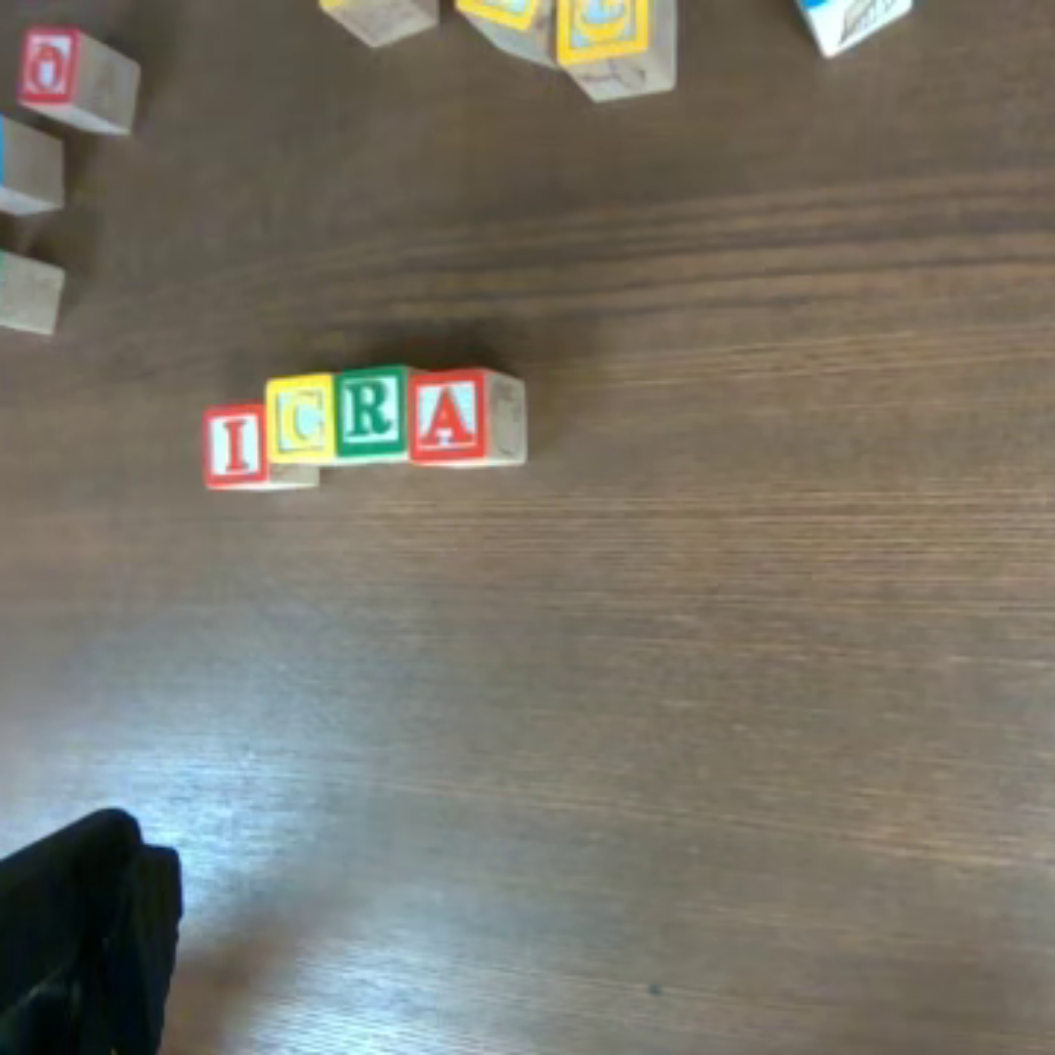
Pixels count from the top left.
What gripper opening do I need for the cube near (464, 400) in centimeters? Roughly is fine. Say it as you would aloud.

four centimetres

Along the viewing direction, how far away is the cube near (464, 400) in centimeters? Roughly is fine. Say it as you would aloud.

thirty-two centimetres

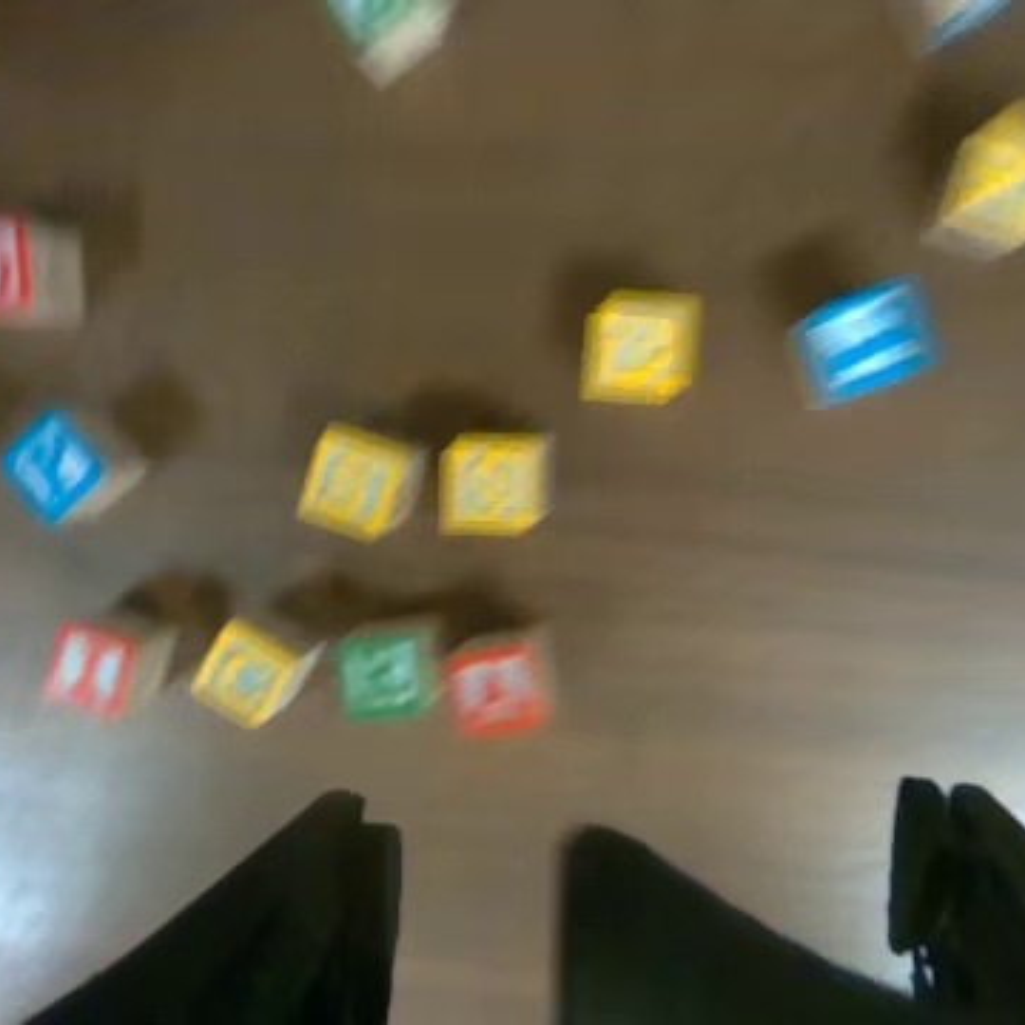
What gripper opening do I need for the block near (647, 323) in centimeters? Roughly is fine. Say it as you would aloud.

four centimetres

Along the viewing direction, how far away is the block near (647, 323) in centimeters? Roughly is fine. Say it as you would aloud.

thirty-one centimetres

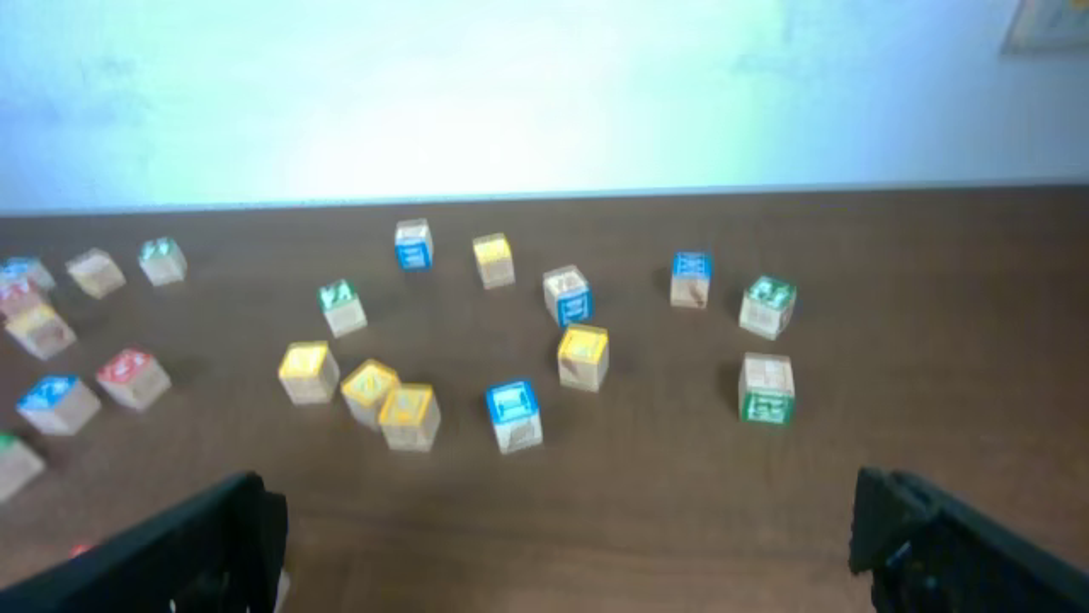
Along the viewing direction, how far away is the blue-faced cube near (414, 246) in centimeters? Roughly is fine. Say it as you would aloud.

fifty-four centimetres

